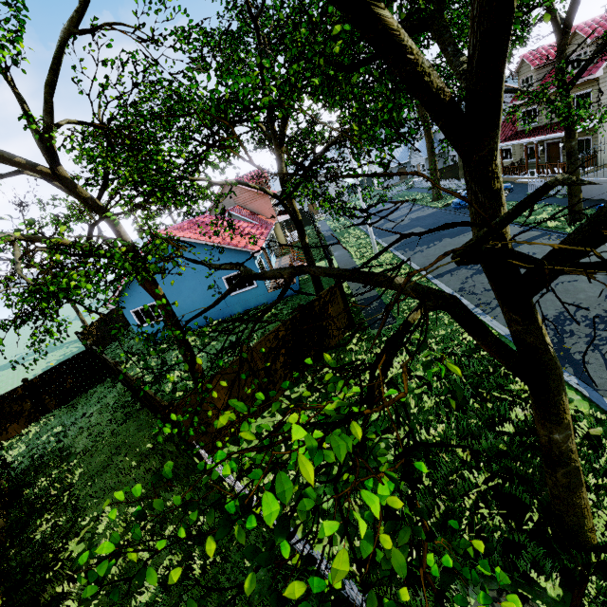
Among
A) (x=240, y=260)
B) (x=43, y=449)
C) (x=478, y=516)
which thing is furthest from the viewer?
(x=240, y=260)

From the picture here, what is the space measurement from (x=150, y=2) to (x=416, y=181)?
139 feet

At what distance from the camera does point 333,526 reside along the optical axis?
4.61 ft

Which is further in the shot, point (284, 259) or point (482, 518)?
point (284, 259)

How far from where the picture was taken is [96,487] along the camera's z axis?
400 inches

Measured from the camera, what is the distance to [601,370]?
26.2 ft

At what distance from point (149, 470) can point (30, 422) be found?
11441 millimetres

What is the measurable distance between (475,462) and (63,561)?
11014mm

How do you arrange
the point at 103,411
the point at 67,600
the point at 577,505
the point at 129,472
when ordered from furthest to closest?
the point at 103,411
the point at 129,472
the point at 67,600
the point at 577,505

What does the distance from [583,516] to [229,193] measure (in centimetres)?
1120

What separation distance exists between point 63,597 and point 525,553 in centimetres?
1026

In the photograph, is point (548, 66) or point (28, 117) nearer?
point (28, 117)

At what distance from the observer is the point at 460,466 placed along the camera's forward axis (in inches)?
277

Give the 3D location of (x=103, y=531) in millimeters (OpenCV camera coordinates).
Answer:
(-5555, 6347, 8445)

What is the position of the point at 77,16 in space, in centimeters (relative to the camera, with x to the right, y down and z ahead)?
(-567, -719, 761)

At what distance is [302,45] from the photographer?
4809 mm

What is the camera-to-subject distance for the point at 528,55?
24.2 m

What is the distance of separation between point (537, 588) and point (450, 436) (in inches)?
118

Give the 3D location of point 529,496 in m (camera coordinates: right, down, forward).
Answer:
(4.54, 3.87, 6.09)

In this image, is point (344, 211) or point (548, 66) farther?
point (548, 66)

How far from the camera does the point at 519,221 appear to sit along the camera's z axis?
760 inches

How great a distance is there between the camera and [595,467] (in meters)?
6.03

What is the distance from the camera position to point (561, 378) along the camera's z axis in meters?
4.24
